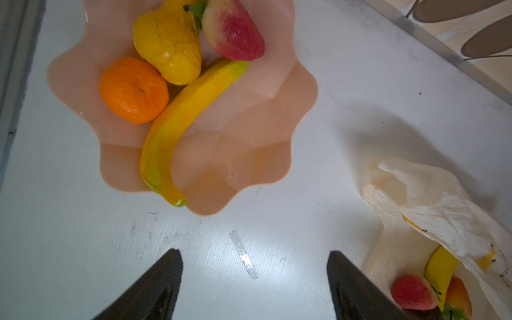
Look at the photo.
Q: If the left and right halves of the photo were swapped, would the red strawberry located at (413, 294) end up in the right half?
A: No.
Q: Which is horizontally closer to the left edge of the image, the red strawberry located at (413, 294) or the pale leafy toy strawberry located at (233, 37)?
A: The pale leafy toy strawberry.
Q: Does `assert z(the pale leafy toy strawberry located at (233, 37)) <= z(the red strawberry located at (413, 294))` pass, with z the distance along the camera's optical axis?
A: Yes.
